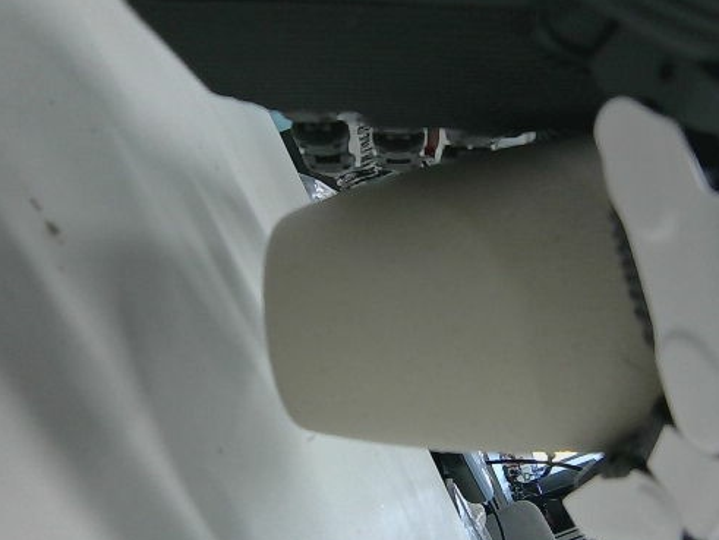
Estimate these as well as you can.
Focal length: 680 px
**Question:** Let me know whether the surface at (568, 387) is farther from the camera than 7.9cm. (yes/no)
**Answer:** yes

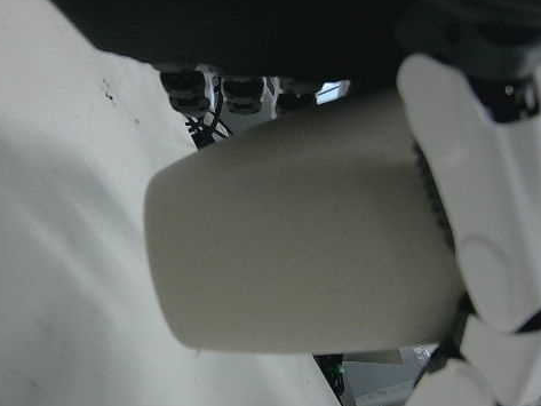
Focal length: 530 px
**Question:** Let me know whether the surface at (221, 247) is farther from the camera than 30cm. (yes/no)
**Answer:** no

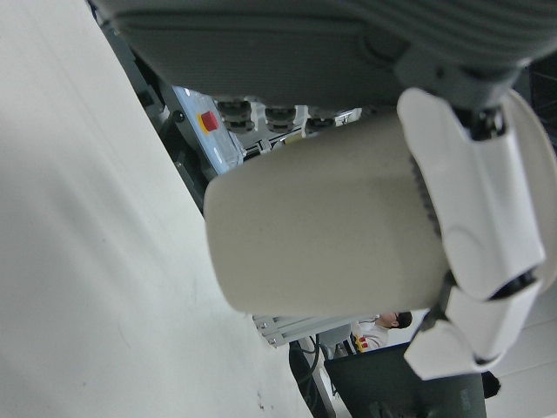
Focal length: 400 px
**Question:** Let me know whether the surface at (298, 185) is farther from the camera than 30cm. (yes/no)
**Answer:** no

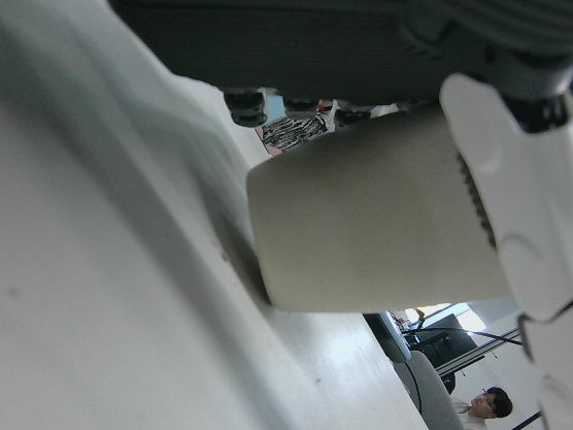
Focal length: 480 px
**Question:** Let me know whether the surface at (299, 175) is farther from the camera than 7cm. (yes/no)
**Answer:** yes

